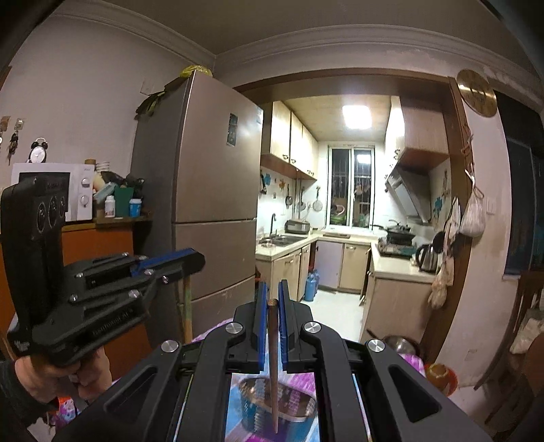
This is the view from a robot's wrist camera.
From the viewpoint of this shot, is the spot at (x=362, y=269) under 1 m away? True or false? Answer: False
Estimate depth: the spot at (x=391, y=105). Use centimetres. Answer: 161.4
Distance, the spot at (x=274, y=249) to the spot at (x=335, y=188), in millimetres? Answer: 1919
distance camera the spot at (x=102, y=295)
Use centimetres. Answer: 8.9
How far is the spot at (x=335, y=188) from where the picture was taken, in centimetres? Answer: 329.1
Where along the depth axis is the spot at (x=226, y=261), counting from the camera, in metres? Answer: 1.035
